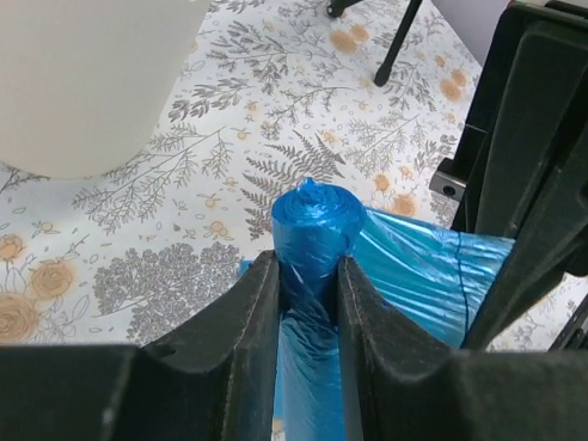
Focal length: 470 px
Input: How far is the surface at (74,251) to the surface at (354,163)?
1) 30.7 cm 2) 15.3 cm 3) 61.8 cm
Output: 1
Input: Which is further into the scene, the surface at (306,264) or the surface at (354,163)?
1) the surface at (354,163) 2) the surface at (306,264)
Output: 1
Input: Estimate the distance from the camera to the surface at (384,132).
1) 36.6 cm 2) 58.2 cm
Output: 2
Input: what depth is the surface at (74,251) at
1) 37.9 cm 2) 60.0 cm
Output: 1
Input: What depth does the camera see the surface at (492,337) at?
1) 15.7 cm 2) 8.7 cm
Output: 1
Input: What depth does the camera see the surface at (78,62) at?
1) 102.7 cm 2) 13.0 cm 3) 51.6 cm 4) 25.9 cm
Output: 4
